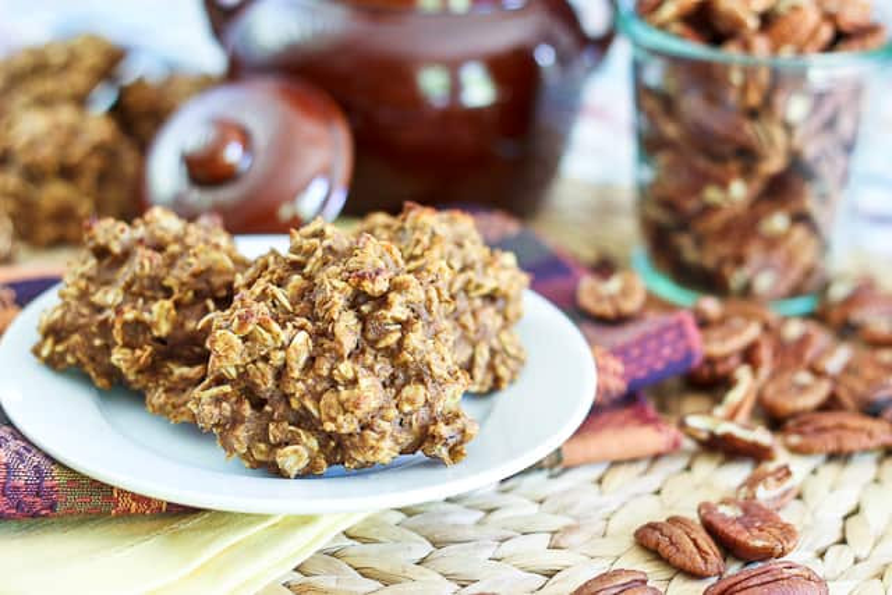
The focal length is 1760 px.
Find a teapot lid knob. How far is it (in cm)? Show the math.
Position in the image: (218, 152)
Edges: (190, 176), (244, 128)
Apparent size = √((244 − 190)² + (176 − 128)²) = 72 px
Real size ≈ 2.6 cm
Depth = focal length × real size / apparent size = 1760 × 2.6 / 72 = 63.6 cm
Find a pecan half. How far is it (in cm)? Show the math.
Position in the image: (749, 528)
Edges: (697, 510), (795, 546)
Apparent size = √((795 − 697)² + (546 − 510)²) = 104 px
Real size ≈ 2.9 cm
Depth = focal length × real size / apparent size = 1760 × 2.9 / 104 = 49.1 cm
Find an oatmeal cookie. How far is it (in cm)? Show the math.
Position in the image: (335, 360)
Edges: (209, 368), (452, 351)
Apparent size = √((452 − 209)² + (368 − 351)²) = 244 px
Real size ≈ 6.4 cm
Depth = focal length × real size / apparent size = 1760 × 6.4 / 244 = 46.2 cm
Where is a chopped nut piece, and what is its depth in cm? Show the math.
Position in the image: (729, 436)
Edges: (682, 422), (774, 449)
Apparent size = √((774 − 682)² + (449 − 422)²) = 96 px
Real size ≈ 2.9 cm
Depth = focal length × real size / apparent size = 1760 × 2.9 / 96 = 53.2 cm
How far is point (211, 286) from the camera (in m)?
0.500
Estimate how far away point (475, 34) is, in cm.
66.0
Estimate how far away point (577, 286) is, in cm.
60.5
